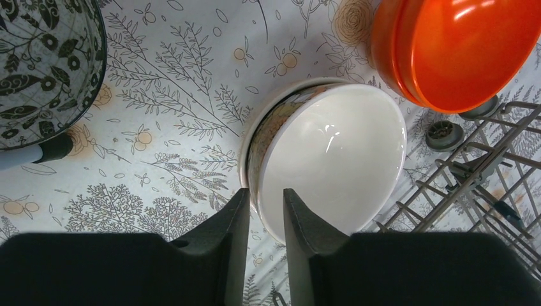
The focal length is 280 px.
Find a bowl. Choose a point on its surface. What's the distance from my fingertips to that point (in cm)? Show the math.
Where the fingertips would meet: at (267, 190), depth ≈ 14.9 cm
Bowl: at (327, 150), depth ≈ 22.5 cm
Forward = object depth - fingertip depth = 22.5 - 14.9 = 7.6 cm
Right of the fingertips ≈ 4.8 cm
Down from the fingertips ≈ -2.4 cm
Straight-line distance = √(forward² + right² + down²) = √(7.6² + 4.8² + (-2.4)²) = 9.3 cm
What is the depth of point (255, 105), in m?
0.23
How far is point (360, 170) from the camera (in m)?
0.22
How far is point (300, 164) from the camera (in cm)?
22.6
